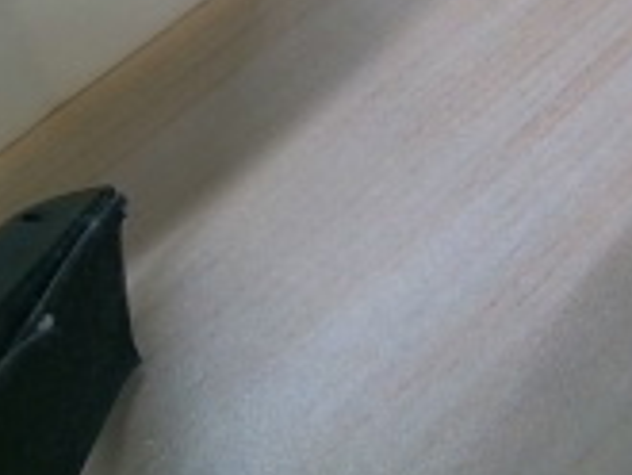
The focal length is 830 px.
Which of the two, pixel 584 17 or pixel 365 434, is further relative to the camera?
pixel 584 17

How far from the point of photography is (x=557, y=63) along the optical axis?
123 millimetres

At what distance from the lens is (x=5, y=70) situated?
0.11 metres

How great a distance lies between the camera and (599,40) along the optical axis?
0.12 metres

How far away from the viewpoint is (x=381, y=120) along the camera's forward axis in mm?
120

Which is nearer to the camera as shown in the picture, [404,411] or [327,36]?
[404,411]

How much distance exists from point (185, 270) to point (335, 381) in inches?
0.97

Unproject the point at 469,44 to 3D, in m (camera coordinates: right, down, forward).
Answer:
(0.024, -0.030, 0.126)

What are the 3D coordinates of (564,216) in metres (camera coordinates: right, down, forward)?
(0.034, -0.003, 0.113)

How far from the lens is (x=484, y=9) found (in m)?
0.13

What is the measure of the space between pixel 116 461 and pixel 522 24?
85mm

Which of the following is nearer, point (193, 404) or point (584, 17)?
point (193, 404)

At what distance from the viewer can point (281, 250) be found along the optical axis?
112 millimetres

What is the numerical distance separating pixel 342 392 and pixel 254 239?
24 mm

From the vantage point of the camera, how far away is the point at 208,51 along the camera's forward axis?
0.13m

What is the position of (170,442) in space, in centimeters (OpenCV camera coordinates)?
(-1.7, 2.4, 10.2)

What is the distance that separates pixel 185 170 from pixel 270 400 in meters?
0.04

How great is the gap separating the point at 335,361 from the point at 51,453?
4.0 centimetres

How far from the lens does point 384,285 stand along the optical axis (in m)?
0.11

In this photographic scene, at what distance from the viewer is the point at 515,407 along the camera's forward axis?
10.2cm

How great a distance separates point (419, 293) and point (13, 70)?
6.0 centimetres
